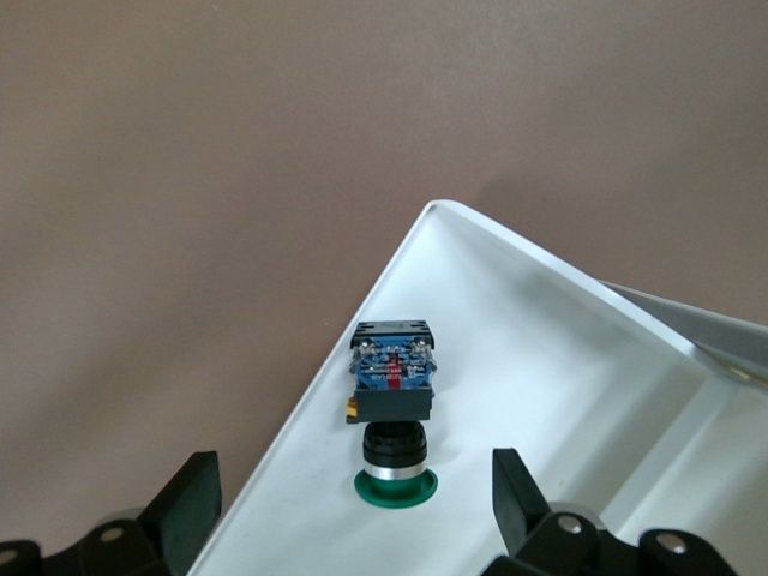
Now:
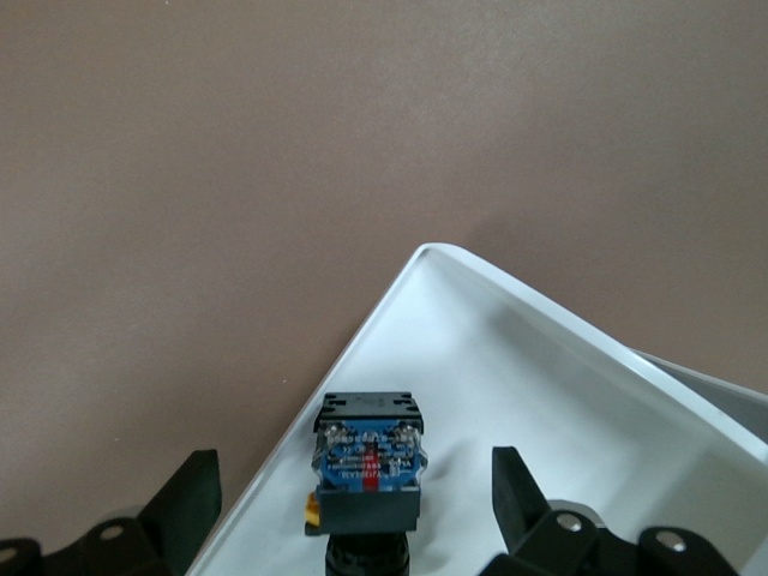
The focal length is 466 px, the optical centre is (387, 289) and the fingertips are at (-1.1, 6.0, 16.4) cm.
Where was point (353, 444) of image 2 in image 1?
[379, 354]
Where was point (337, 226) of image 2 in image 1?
[365, 190]
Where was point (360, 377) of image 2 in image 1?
[386, 311]
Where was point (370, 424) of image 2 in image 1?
[392, 339]
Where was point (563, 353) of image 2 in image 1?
[552, 287]
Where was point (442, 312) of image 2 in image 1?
[450, 256]
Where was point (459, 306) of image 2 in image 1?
[464, 251]
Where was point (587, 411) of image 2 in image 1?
[573, 333]
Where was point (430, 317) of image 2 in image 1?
[441, 261]
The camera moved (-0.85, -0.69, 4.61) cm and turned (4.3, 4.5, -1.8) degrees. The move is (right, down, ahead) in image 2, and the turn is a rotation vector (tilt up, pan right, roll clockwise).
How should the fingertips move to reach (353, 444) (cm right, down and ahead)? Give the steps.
Match in image 1: (379, 354)
Lens distortion: small
Corrected for the turn = (379, 354) rotated by (-4.3, -4.5, 1.8) degrees = (339, 390)
Parallax in y = 390 − 444 = -54 px
Pixels from centre = 390 − 289 = 101 px
Depth = (focal length × move down − pixels from centre × move ahead) / parallax = (466 × (-0.69) − 101 × 4.61) / (-54) = (-321.54 − 465.61) / (-54) = -787.15 / (-54) = 14.6 cm
Right of the camera = (x − centre x) × depth / focal length = (353 − 387) × 14.6 / 466 = -1.1 cm
Down from the camera = (y − centre y) × depth / focal length = (444 − 289) × 14.6 / 466 = 4.9 cm
From the fingertips = (right, down, depth) − fingertips = (-1.1, 4.9, 14.6) − (-1.1, 6.0, 16.4) = (0.0, -1.1, -1.8) cm
Is that point where the fingertips would close? maybe
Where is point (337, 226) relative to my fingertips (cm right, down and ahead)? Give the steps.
Match in image 1: (365, 190)
Lens distortion: small
Corrected for the turn = (365, 190) rotated by (-4.3, -4.5, 1.8) degrees = (331, 224)
Parallax in x = 331 − 337 = -6 px, too small to triangulate
Estimated depth ≈ 24.6 cm
Right of the camera = (x − centre x) × depth / focal length = (337 − 387) × 24.6 / 466 = -2.6 cm
Down from the camera = (y − centre y) × depth / focal length = (226 − 289) × 24.6 / 466 = -3.3 cm
From the fingertips = (right, down, depth) − fingertips = (-2.6, -3.3, 24.6) − (-1.1, 6.0, 16.4) = (-1.5, -9.3, 8.2) cm
Is that point where the fingertips would close? no
